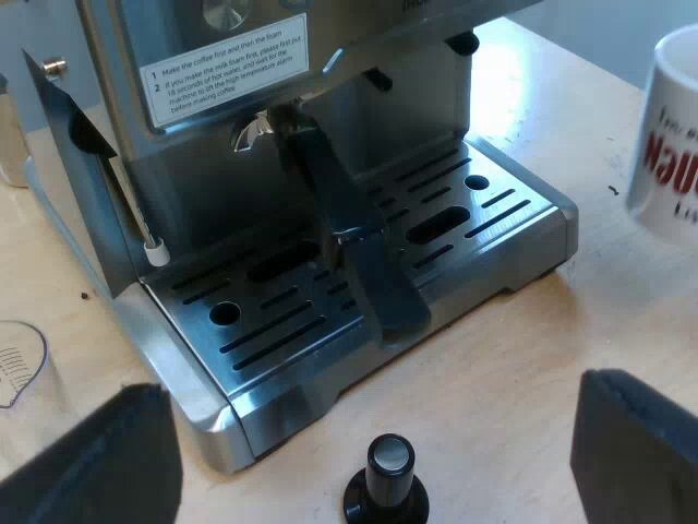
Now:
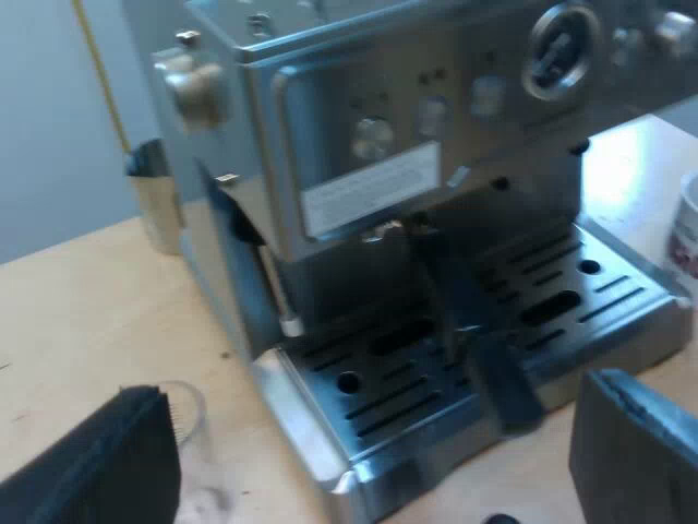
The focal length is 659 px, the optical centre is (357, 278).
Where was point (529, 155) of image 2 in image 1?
[410, 40]
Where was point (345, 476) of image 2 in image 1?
[222, 412]
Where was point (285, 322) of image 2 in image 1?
[148, 250]
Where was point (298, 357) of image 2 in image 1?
[166, 290]
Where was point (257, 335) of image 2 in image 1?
[117, 266]
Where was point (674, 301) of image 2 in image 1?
[560, 212]
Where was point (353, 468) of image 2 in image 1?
[232, 403]
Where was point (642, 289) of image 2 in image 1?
[529, 202]
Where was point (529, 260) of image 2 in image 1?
[416, 177]
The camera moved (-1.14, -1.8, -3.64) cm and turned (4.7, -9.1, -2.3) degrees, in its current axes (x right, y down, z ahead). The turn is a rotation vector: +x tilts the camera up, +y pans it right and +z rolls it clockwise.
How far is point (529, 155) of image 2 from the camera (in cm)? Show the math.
Match in image 1: (410, 40)
Lens distortion: small
Corrected for the turn = (410, 40) rotated by (-4.7, 9.1, 2.3) degrees = (523, 99)
Disparity in y = 99 - 155 = -56 px
Pixels from centre = 99 - 278 = -179 px
Depth = (focal length · move down - pixels from centre · move ahead) / disparity = (659 · (-1.8) - (-179) · (-3.64)) / (-56) = (-1186.2 - 651.56) / (-56) = -1837.76 / (-56) = 32.8 cm
